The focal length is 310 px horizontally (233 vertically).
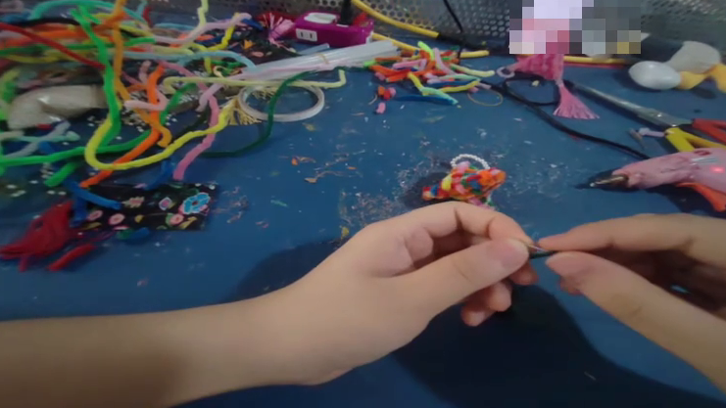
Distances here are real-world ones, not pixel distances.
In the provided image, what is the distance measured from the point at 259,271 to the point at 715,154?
390 millimetres

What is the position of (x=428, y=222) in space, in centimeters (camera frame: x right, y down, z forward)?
(3.1, 1.1, 14.6)

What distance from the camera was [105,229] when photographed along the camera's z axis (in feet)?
0.70

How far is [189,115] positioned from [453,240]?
286 mm

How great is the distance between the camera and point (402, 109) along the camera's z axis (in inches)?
12.48

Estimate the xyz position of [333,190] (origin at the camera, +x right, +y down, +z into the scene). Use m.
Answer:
(-0.023, -0.015, 0.247)

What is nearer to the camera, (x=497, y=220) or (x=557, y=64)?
(x=497, y=220)

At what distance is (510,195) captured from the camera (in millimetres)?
254

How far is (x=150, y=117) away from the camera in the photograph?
0.27 metres

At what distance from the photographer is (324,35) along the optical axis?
0.38 metres

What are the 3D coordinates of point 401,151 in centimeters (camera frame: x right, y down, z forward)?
(3.5, -6.4, 27.9)

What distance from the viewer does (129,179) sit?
0.796 feet

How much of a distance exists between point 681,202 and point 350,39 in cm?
41.8

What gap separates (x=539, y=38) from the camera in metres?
0.41

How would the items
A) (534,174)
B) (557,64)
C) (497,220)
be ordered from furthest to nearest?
1. (557,64)
2. (534,174)
3. (497,220)

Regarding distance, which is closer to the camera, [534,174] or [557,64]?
[534,174]

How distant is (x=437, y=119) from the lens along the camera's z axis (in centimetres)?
31.0

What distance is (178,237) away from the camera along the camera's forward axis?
0.21m

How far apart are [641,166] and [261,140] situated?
327mm

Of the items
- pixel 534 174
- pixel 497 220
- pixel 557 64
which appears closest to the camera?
pixel 497 220

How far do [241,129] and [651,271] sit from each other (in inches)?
12.28

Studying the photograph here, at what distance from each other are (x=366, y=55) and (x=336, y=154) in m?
0.21
